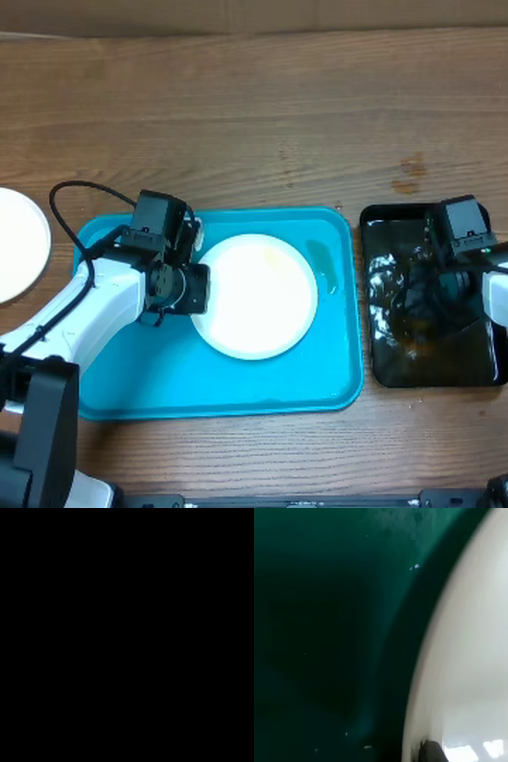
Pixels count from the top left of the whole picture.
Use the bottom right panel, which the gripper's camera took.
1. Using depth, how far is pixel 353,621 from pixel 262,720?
0.036 m
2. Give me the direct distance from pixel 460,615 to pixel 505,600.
0.013 m
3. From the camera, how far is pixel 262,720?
0.097 m
